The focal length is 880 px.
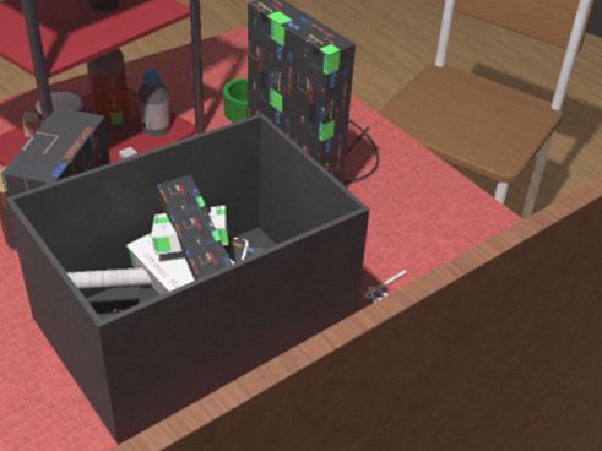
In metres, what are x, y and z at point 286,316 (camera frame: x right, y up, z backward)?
(-0.019, -0.123, -1.186)

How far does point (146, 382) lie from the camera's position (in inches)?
42.96

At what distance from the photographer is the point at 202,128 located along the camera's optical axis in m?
1.636

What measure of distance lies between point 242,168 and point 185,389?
0.364 m

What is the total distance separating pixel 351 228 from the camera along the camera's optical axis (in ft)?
3.798

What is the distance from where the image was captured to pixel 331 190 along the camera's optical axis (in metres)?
1.210

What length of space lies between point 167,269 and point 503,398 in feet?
1.610

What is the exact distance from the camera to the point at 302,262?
113.7cm

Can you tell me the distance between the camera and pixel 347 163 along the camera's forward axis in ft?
5.238

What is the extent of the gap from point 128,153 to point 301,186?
16.17 inches

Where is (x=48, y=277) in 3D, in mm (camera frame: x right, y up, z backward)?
(-305, -64, -1103)

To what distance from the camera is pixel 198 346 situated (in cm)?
110.9

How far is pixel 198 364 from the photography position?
3.711ft

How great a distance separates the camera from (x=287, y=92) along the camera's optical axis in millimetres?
1427

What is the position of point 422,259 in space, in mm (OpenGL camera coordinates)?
(197, -55, -1411)
